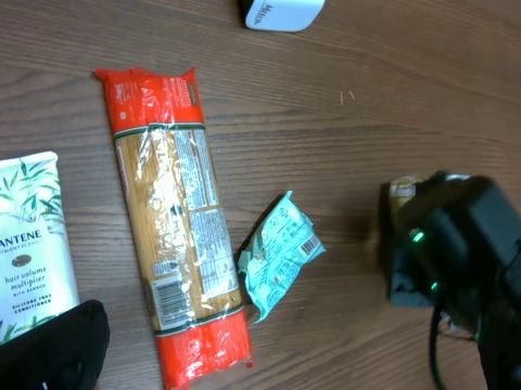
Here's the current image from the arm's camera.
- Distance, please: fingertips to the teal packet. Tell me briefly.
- About 28.0 cm from the teal packet.
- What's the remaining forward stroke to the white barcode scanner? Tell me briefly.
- 37.7 cm more.
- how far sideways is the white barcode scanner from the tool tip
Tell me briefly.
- Something like 1.7 cm to the left.
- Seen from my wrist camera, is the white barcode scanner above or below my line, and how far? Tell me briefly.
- Roughly 8.1 cm up.
